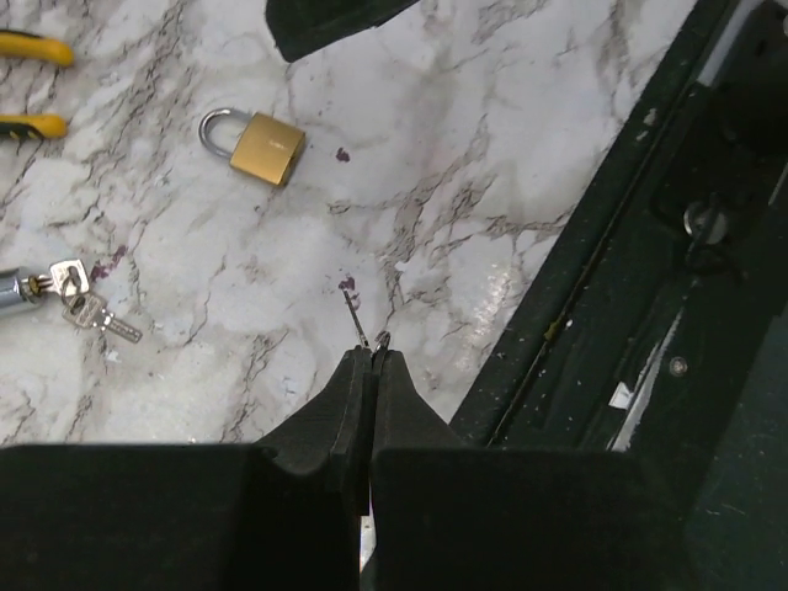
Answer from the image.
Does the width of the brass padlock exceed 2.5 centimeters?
yep
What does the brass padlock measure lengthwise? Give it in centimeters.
6.0
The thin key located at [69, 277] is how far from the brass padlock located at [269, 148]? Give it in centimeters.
12.5
